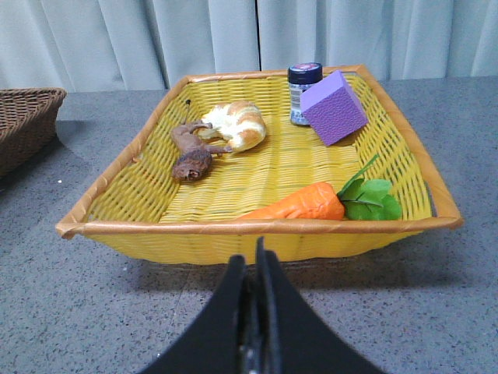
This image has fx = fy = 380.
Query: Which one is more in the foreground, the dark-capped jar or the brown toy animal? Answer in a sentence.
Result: Between the dark-capped jar and the brown toy animal, the lens is nearest to the brown toy animal.
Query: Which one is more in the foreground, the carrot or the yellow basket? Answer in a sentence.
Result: Between the carrot and the yellow basket, the lens is nearest to the yellow basket.
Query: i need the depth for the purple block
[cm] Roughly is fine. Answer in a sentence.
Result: Seen from the camera, the purple block lies at a depth of 46 cm.
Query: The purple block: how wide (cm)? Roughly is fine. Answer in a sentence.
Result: The span of the purple block from edge to edge is 6 cm.
